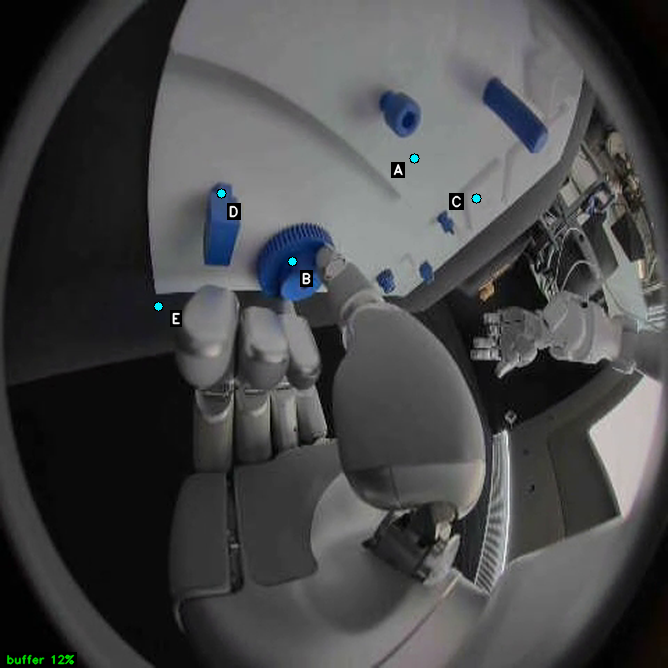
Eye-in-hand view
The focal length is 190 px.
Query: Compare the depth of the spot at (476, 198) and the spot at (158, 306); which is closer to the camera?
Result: spot at (158, 306)
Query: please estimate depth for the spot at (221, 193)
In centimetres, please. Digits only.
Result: 6.6
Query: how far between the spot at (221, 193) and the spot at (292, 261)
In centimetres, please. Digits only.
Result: 6.0
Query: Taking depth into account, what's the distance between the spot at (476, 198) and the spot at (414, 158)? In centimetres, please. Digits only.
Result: 11.8
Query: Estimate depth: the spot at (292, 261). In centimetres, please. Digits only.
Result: 12.0
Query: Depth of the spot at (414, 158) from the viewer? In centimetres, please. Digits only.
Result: 9.1
